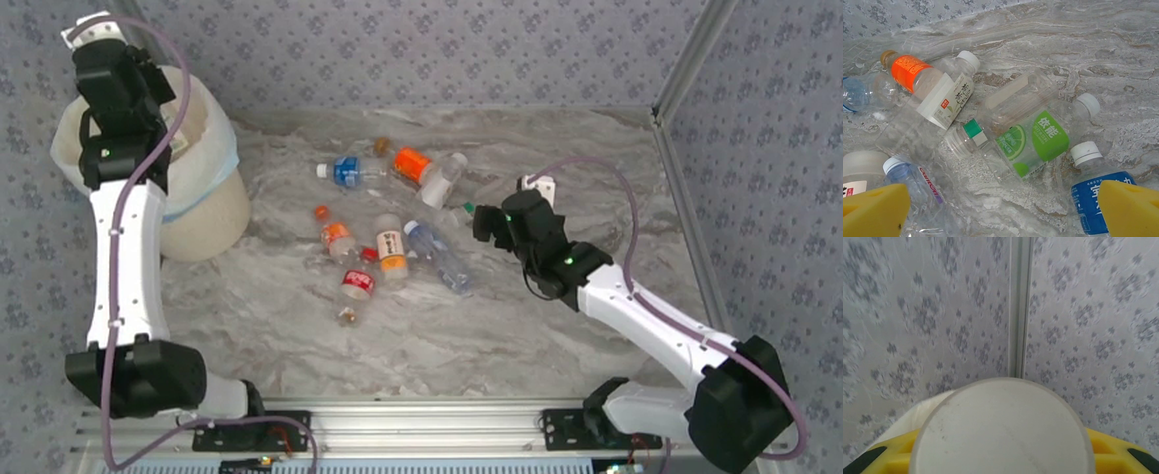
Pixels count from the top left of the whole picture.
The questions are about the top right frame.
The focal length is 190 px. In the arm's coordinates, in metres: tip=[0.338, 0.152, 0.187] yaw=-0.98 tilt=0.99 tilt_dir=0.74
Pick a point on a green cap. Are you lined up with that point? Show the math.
Green cap: pixel (972, 129)
Where the gripper would land if lowered vertically: (1033, 215)
Offset right in the image ≈ -0.066 m
Offset up in the image ≈ 0.099 m
Image right, in the arm's axes = (cos(yaw), sin(yaw)) = (cos(-0.98), sin(-0.98)) = (0.557, -0.830)
Image up, in the arm's axes = (-sin(yaw), cos(yaw)) = (0.830, 0.557)
Move = offset right × image right + offset up × image up = -0.066 × (0.557, -0.830) + 0.099 × (0.830, 0.557) = (0.045, 0.110) m
Target = tip + move = (0.338, 0.152) + (0.045, 0.110) = (0.383, 0.262) m
Length of the move = √(0.045² + 0.110²) = 0.119 m
Lined up (within 0.02 m)? 0.119 ≥ 0.02, so no
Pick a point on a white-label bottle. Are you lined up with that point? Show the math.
White-label bottle: pixel (949, 99)
Where the gripper would land if lowered vertically: (1033, 215)
Offset right in the image ≈ -0.104 m
Offset up in the image ≈ 0.153 m
Image right, in the arm's axes = (cos(yaw), sin(yaw)) = (cos(-0.98), sin(-0.98)) = (0.557, -0.830)
Image up, in the arm's axes = (-sin(yaw), cos(yaw)) = (0.830, 0.557)
Move = offset right × image right + offset up × image up = -0.104 × (0.557, -0.830) + 0.153 × (0.830, 0.557) = (0.069, 0.172) m
Target = tip + move = (0.338, 0.152) + (0.069, 0.172) = (0.407, 0.324) m
Length of the move = √(0.069² + 0.172²) = 0.185 m
Lined up (within 0.02 m)? 0.185 ≥ 0.02, so no
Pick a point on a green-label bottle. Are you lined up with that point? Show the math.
Green-label bottle: pixel (1035, 138)
Where the gripper would land if lowered vertically: (1033, 215)
Offset right in the image ≈ 0.014 m
Offset up in the image ≈ 0.075 m
Image right, in the arm's axes = (cos(yaw), sin(yaw)) = (cos(-0.98), sin(-0.98)) = (0.557, -0.830)
Image up, in the arm's axes = (-sin(yaw), cos(yaw)) = (0.830, 0.557)
Move = offset right × image right + offset up × image up = 0.014 × (0.557, -0.830) + 0.075 × (0.830, 0.557) = (0.070, 0.030) m
Target = tip + move = (0.338, 0.152) + (0.070, 0.030) = (0.408, 0.182) m
Length of the move = √(0.070² + 0.030²) = 0.076 m
Lined up (within 0.02 m)? 0.076 ≥ 0.02, so no
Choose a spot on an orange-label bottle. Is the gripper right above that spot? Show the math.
Orange-label bottle: pixel (907, 69)
Where the gripper would land if lowered vertically: (1033, 215)
Offset right in the image ≈ -0.179 m
Offset up in the image ≈ 0.214 m
Image right, in the arm's axes = (cos(yaw), sin(yaw)) = (cos(-0.98), sin(-0.98)) = (0.557, -0.830)
Image up, in the arm's axes = (-sin(yaw), cos(yaw)) = (0.830, 0.557)
Move = offset right × image right + offset up × image up = -0.179 × (0.557, -0.830) + 0.214 × (0.830, 0.557) = (0.078, 0.268) m
Target = tip + move = (0.338, 0.152) + (0.078, 0.268) = (0.416, 0.420) m
Length of the move = √(0.078² + 0.268²) = 0.279 m
Lined up (within 0.02 m)? 0.279 ≥ 0.02, so no
